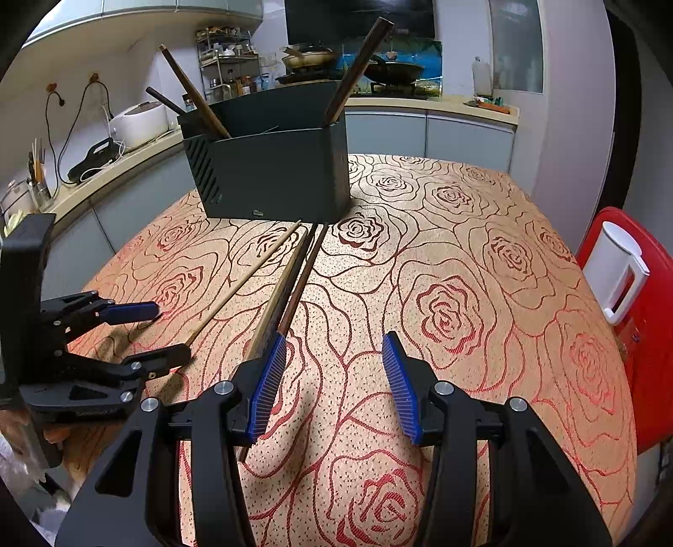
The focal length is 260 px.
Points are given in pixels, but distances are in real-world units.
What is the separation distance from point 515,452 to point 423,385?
4.0 centimetres

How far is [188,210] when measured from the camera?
0.386 metres

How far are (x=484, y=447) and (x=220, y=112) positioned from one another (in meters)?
0.426

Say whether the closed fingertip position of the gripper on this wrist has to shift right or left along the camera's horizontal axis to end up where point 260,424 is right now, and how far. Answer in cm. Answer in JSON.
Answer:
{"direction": "left", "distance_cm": 2.4}

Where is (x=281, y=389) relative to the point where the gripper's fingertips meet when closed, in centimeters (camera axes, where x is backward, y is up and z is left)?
(-2.4, -3.6, 3.5)

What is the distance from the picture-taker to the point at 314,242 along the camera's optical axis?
0.273m

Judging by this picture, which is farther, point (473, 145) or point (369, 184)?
point (473, 145)

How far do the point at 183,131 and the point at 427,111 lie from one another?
0.934 metres

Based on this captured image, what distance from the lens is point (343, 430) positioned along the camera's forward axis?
0.428 ft

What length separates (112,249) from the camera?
556mm

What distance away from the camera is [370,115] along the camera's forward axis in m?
0.920

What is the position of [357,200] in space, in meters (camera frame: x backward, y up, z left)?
(-0.342, 0.103, -0.031)

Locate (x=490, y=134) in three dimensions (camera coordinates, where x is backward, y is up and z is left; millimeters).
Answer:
(-794, 573, -635)

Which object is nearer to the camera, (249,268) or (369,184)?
(249,268)

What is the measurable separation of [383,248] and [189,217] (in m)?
0.308

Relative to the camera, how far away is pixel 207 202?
332 millimetres

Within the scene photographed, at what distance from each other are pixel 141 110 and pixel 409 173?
1.148 metres

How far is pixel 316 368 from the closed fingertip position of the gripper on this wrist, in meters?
0.044

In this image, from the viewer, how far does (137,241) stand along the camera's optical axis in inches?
12.97

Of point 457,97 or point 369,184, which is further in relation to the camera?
point 457,97

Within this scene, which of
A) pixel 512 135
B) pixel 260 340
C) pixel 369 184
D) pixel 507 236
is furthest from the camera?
pixel 512 135

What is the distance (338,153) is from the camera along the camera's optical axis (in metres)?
0.265

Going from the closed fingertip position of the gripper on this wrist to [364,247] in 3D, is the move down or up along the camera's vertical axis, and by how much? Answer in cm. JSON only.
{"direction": "up", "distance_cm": 6.6}

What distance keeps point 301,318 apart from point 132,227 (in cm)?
75.6

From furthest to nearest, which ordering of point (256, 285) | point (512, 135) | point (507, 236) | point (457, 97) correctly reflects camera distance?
1. point (457, 97)
2. point (512, 135)
3. point (507, 236)
4. point (256, 285)

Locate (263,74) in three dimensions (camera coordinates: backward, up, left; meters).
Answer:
(-1.285, 1.334, 0.468)

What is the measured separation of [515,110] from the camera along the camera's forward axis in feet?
2.267
